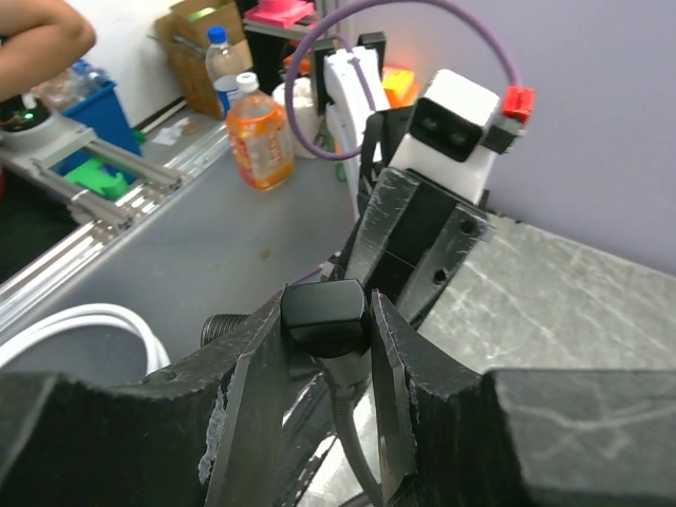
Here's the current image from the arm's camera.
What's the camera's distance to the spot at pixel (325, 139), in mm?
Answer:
813
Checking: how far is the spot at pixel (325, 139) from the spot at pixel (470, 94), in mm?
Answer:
615
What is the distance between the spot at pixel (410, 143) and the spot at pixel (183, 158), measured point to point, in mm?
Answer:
726
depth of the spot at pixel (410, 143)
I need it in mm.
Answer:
259
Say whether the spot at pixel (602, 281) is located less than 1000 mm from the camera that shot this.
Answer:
Yep.
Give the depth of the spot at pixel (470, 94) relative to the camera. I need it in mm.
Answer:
222
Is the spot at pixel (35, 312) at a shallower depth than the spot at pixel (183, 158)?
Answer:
Yep.
